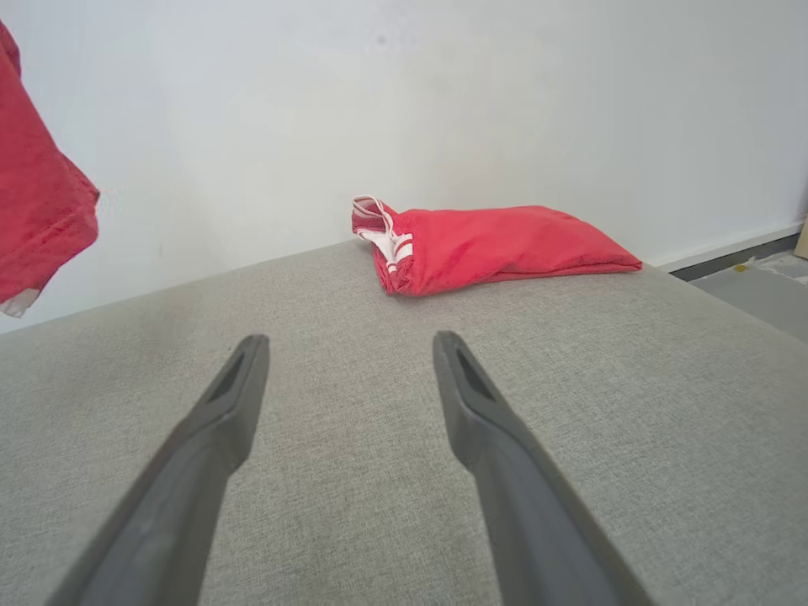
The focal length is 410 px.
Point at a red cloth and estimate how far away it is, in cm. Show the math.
Pixel: (442, 249)
Endpoints: (374, 245), (638, 260)
Apparent size = sqrt((638 - 374)^2 + (260 - 245)^2) = 264 px
Real size: about 22.1 cm
Distance from the camera = focal length * real size / apparent size = 410 * 22.1 / 264 = 34.3 cm
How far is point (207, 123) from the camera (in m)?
0.535
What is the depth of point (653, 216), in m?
0.748
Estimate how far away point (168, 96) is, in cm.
51.1
